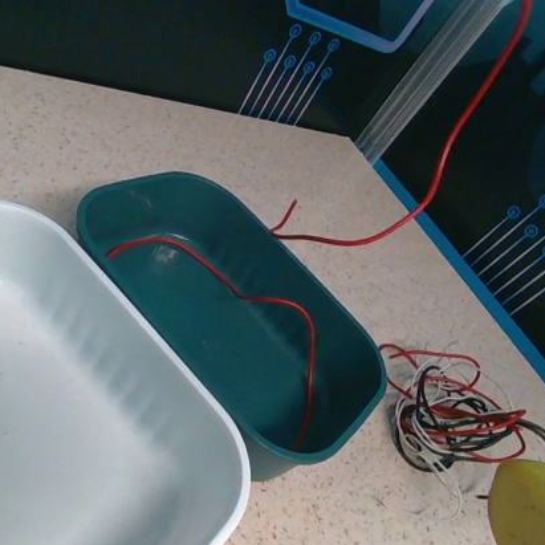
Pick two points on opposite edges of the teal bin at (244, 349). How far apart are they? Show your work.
Actual size ≈ 24.5 cm
Edge pixels: (143, 178), (340, 446)
Size in pixels = √((340 − 143)² + (446 − 178)²) = 333 px
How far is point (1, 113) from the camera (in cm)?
48.0
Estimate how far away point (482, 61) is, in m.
0.748
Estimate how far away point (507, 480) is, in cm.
8.8
